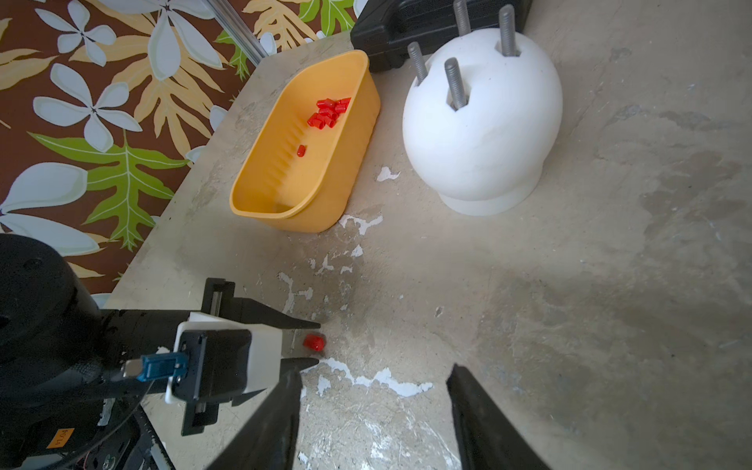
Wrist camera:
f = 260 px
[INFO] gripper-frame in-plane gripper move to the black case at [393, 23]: 2 centimeters to the right, then 17 centimeters up
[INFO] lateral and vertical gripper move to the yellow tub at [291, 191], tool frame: 13 centimeters to the left, then 4 centimeters down
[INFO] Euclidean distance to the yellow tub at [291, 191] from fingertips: 35 centimeters
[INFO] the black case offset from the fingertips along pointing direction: 38 centimeters
